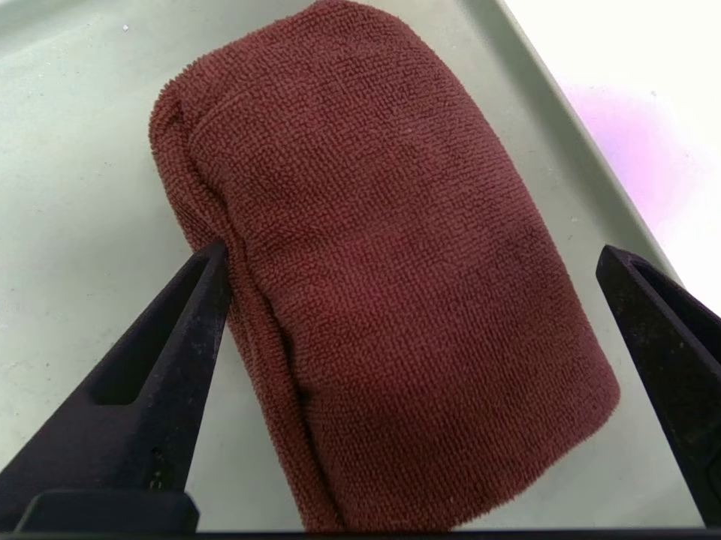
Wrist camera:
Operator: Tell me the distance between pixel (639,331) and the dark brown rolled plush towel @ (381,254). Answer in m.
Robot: 0.057
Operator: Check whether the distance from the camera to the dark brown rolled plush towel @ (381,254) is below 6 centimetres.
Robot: no
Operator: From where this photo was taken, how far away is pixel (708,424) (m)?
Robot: 0.078
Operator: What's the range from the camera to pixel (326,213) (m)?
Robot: 0.101
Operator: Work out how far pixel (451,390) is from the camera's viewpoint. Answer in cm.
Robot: 10.1
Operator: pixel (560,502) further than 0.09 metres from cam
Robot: yes
